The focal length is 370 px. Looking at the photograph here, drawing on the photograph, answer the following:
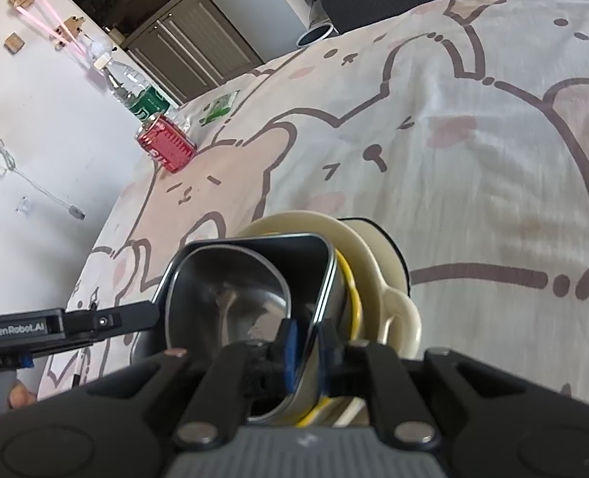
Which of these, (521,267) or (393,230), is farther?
(393,230)

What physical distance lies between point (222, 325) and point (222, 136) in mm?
402

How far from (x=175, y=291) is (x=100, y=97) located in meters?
1.155

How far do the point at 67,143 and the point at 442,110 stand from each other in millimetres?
1099

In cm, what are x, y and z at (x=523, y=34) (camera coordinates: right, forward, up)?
(26.2, 31.2, 23.9)

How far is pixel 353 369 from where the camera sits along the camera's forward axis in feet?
0.299

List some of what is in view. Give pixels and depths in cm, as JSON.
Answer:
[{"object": "cream handled bowl", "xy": [395, 308], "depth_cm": 18.0}, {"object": "wall", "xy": [12, 116], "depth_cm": 81.0}]

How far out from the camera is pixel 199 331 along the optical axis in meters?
0.216

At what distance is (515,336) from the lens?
7.46 inches

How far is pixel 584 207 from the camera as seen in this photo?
0.647 feet

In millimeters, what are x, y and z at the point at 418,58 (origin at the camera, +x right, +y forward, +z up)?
(149, 388, 220)

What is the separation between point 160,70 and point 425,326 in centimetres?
297.3

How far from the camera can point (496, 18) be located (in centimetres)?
35.1

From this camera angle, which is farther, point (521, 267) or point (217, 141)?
point (217, 141)

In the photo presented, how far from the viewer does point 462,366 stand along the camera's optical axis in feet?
0.247

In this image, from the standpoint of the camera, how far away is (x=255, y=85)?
0.600m

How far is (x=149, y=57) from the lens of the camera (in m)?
2.465

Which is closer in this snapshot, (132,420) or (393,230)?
(132,420)
